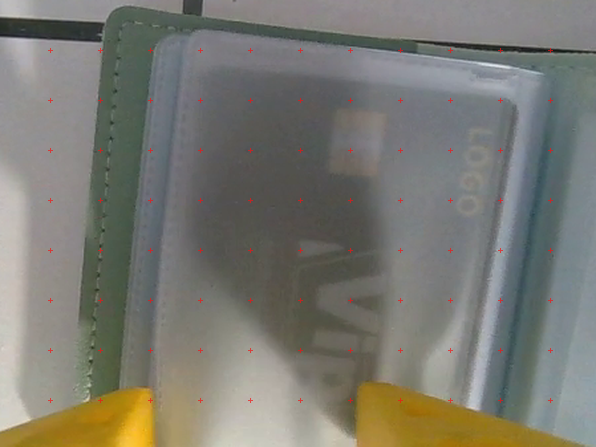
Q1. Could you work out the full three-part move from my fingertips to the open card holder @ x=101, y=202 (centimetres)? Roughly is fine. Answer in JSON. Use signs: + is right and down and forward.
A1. {"right_cm": -3, "down_cm": -3, "forward_cm": 3}

